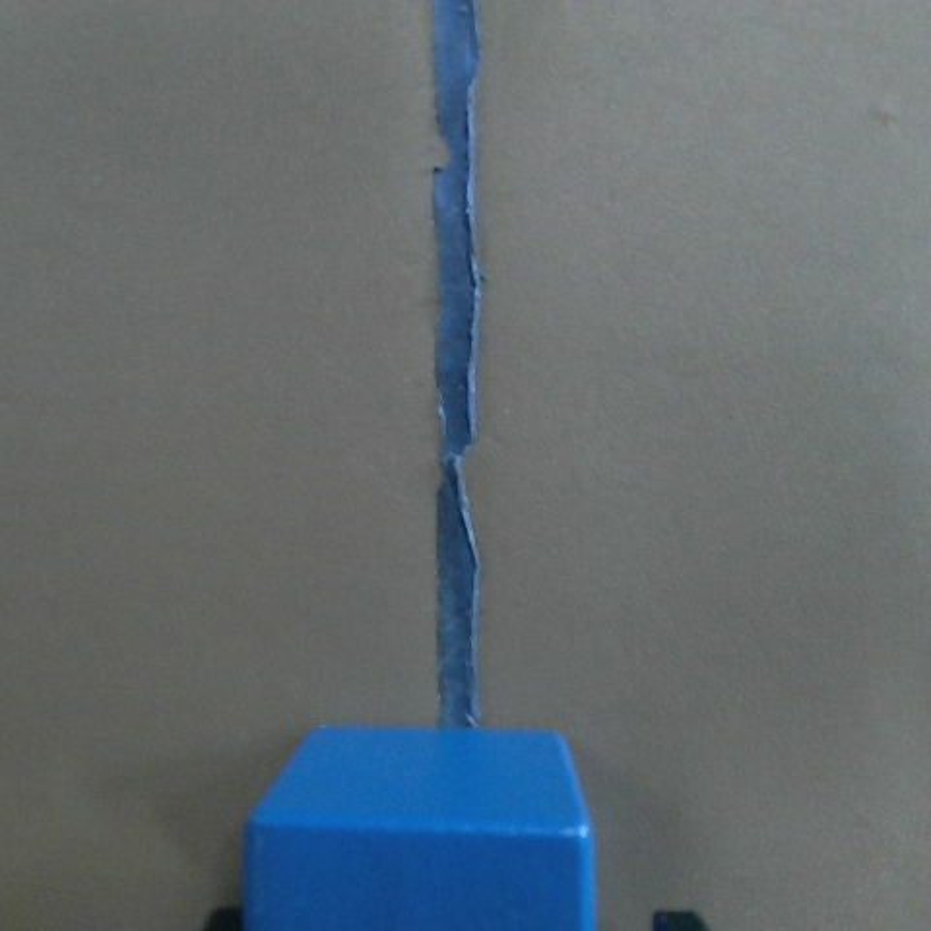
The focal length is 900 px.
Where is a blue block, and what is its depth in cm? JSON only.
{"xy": [392, 829], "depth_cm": 12.5}
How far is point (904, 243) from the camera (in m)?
0.167
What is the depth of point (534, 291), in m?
0.175
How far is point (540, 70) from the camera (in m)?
0.176
